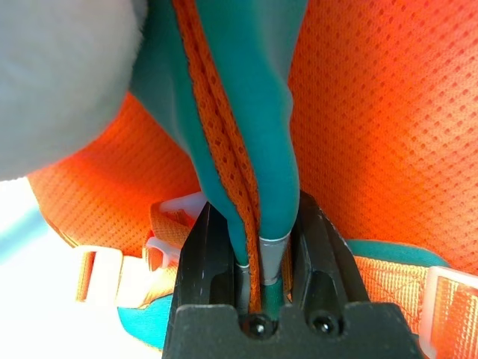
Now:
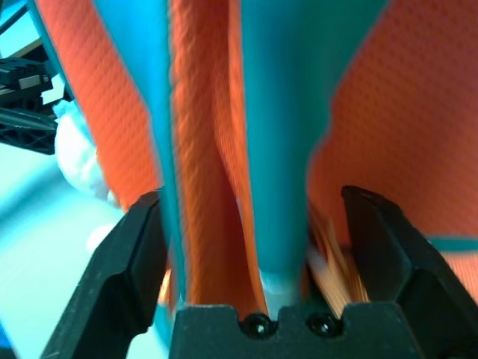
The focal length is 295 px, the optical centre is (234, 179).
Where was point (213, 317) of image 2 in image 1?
on the gripper
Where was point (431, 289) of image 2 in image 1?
on the gripper
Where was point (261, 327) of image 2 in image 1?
on the gripper
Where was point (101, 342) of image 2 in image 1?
on the gripper
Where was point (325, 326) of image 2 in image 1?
on the gripper
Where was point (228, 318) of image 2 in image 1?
on the gripper
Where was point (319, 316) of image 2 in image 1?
on the gripper
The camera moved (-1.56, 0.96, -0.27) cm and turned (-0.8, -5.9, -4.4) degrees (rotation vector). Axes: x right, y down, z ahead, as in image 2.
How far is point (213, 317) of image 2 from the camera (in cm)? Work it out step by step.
Same point in image 1: it moves with the camera, so can't triangulate
Depth by eye: about 6.0 cm
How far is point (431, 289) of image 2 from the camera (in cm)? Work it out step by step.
Same point in image 1: it moves with the camera, so can't triangulate
Depth by eye: about 7.1 cm
